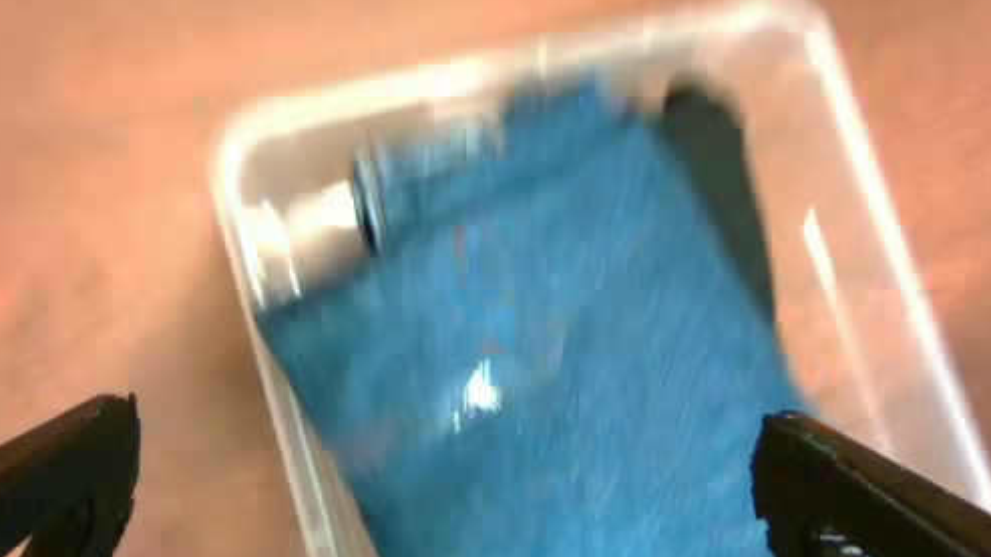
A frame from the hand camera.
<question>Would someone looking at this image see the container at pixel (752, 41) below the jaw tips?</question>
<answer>no</answer>
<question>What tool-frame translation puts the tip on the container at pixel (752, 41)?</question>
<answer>14.9 cm right / 0.3 cm up / 25.4 cm forward</answer>
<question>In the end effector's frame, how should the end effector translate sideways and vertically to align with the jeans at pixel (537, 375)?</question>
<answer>3.1 cm right / 8.6 cm down</answer>
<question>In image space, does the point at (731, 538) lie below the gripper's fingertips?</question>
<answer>yes</answer>
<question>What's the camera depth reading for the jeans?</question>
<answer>23.4 cm</answer>
